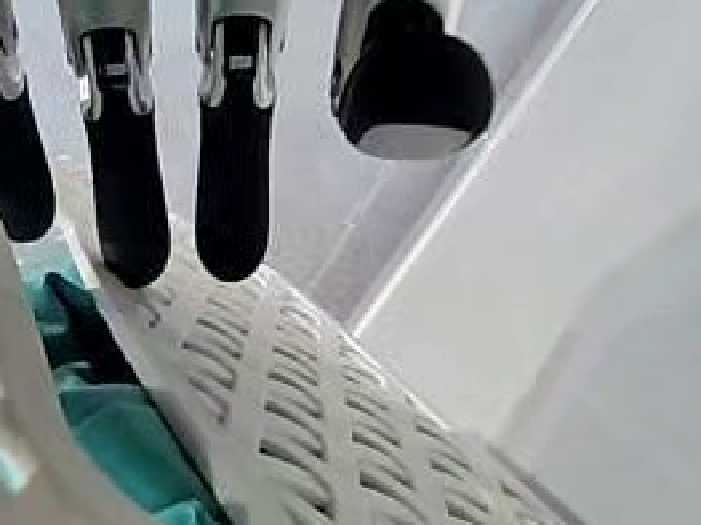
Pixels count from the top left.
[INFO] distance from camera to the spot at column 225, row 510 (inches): 4
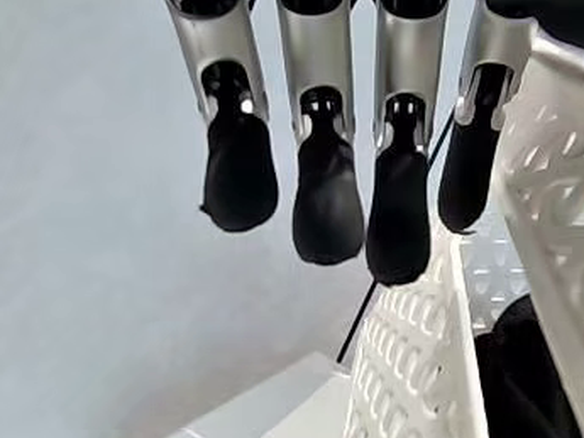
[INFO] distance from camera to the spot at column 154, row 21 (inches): 26
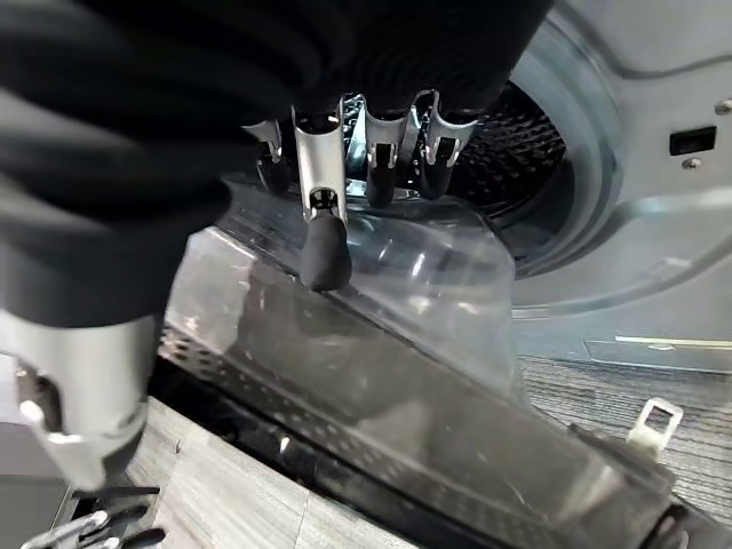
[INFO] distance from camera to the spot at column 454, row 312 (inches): 5
